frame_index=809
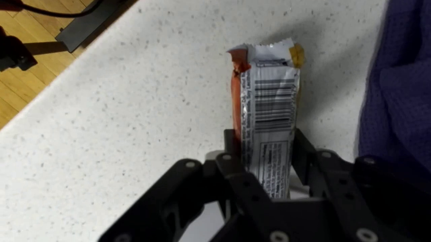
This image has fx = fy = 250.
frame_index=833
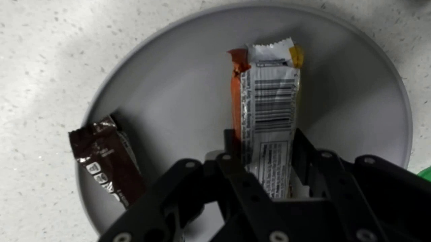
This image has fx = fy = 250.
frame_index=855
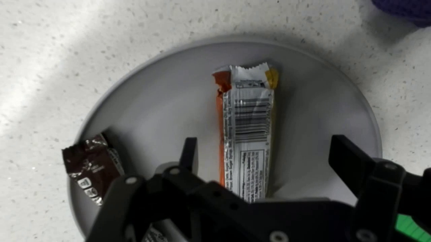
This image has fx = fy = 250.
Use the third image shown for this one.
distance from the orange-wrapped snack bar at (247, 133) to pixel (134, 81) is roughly 9 cm
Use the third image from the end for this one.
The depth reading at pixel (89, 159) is 21 cm.
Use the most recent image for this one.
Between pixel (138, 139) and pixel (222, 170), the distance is 7 cm.
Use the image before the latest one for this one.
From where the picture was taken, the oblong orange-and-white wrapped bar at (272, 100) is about 15 cm away.
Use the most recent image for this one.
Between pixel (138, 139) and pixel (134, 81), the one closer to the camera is pixel (134, 81).
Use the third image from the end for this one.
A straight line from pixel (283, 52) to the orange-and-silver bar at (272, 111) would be 3 cm long.
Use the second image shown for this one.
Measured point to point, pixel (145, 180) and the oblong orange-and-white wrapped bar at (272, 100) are 12 cm apart.
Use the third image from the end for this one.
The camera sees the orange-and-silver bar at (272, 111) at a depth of 15 cm.
